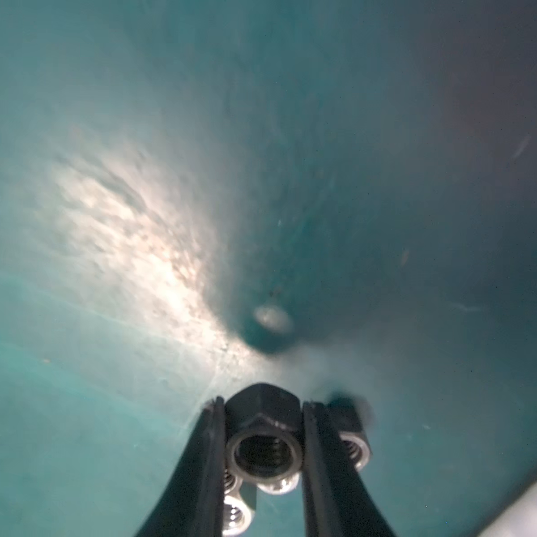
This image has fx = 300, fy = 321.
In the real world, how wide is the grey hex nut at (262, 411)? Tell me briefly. About 2.1 cm.
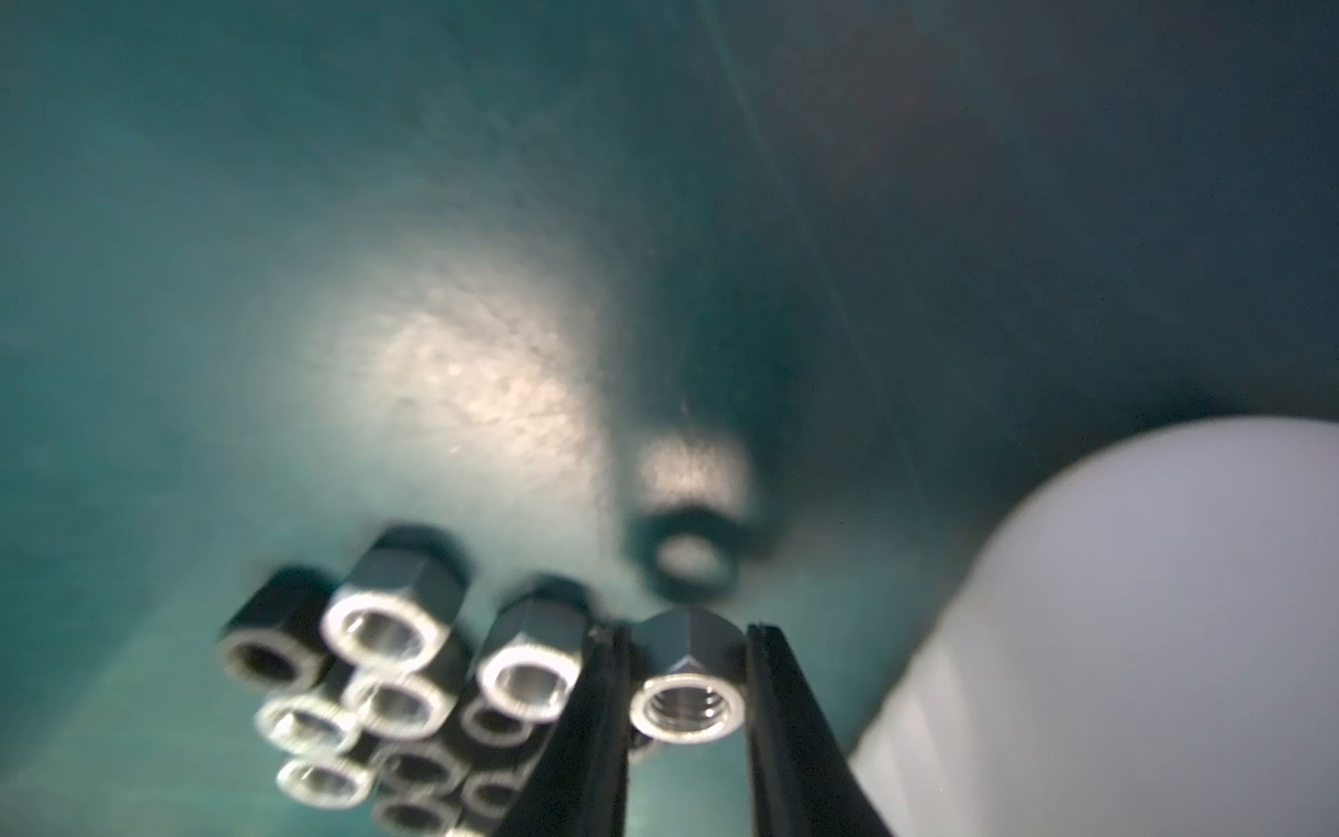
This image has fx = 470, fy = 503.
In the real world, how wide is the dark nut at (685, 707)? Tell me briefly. About 1.9 cm.
